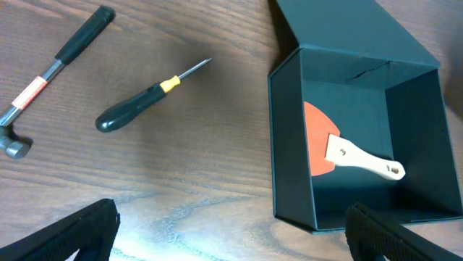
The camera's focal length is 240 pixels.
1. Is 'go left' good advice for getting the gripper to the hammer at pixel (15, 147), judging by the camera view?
yes
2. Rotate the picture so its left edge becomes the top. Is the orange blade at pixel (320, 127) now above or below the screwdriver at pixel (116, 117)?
below
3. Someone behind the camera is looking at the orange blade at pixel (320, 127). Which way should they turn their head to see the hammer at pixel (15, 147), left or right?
left
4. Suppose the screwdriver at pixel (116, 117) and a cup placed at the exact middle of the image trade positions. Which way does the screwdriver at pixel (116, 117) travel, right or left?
right
